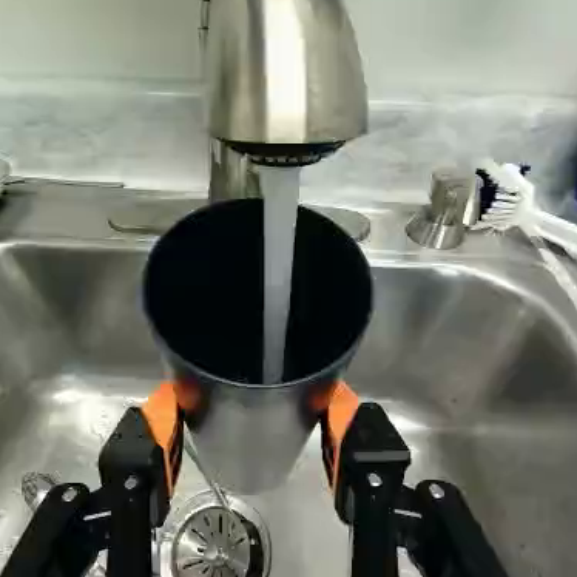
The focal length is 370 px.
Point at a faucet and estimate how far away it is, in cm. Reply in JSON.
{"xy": [287, 101], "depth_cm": 10.0}
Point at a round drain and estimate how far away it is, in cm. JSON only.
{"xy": [215, 553], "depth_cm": 37.5}
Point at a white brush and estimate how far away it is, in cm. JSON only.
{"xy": [514, 209], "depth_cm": 33.7}
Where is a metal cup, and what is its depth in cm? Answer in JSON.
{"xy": [201, 286], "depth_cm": 13.6}
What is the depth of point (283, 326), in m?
0.149
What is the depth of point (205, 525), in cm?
39.0
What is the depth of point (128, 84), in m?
0.374
